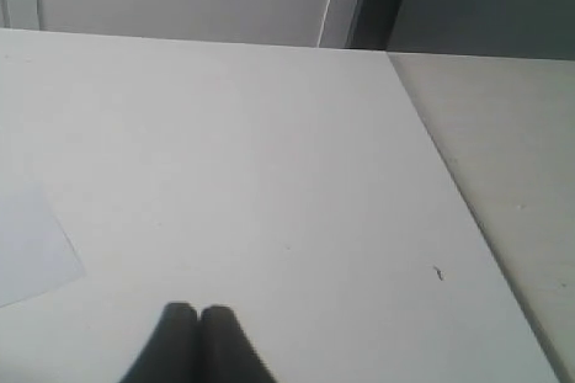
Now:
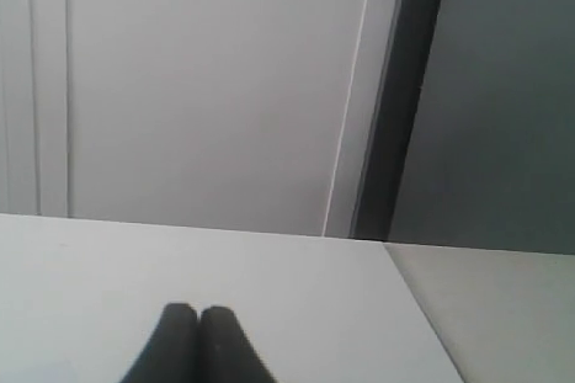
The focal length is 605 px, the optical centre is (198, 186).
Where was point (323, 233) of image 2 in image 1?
[318, 41]
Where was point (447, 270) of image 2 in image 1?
[455, 81]
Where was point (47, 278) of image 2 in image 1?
[11, 100]
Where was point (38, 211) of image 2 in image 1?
[4, 21]
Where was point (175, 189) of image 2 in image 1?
out of view
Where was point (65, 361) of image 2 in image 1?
[36, 192]
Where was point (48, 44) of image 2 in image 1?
out of view
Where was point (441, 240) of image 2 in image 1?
[445, 46]
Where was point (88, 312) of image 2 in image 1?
[58, 137]
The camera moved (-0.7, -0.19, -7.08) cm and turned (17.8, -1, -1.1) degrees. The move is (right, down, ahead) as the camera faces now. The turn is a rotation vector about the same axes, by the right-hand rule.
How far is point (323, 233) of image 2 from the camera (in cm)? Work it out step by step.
Match in image 1: (318, 41)
Lens distortion: small
Without the rotation = (318, 41) rotated by (-17.8, 1, 1.1) degrees = (327, 234)
Disparity in x = 327 - 323 = 4 px, too small to triangulate
Depth by eye ≈ 120.4 cm
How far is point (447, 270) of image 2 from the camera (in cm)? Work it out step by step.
Match in image 1: (455, 81)
Lens distortion: small
Without the rotation = (455, 81) rotated by (-17.8, 1, 1.1) degrees = (467, 276)
Disparity in x = 467 - 447 = 20 px
Pixels from centre = 467 - 198 = 269 px
Depth = (focal length * move right - pixels from centre * move ahead) / disparity = (605 * (-0.7) - 269 * (-7.08)) / 20 = (-423.5 - (-1904.52)) / 20 = 1481.02 / 20 = 74.1 cm
